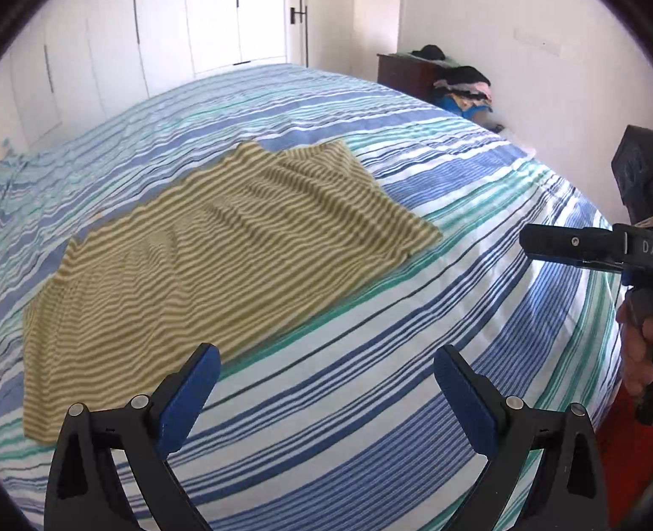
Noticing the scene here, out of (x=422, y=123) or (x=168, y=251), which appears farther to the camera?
(x=422, y=123)

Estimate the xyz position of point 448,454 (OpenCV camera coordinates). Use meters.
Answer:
(0.071, 0.109, 0.109)

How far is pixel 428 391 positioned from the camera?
0.14 meters

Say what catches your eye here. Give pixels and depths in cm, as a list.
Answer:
- dark wooden cabinet (409, 76): 128.0 cm
- green-and-cream striped cardigan (210, 262): 20.9 cm

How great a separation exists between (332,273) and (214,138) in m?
0.35

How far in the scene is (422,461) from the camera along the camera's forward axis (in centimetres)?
10.9

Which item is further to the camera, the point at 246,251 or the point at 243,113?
the point at 243,113

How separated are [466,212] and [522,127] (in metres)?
1.58

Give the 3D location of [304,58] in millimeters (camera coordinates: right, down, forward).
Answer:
(-205, -1963, 1892)

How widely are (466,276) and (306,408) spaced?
158 mm

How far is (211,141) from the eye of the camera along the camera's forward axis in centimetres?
37.2

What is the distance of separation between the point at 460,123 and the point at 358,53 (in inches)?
101.10

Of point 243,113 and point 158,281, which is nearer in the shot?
point 158,281

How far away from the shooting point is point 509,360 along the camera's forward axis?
144 millimetres

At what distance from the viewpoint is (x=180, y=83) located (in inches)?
53.41

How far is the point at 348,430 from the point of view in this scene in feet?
0.41

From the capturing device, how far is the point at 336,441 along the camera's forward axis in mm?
119

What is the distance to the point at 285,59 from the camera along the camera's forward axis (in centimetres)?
164.2
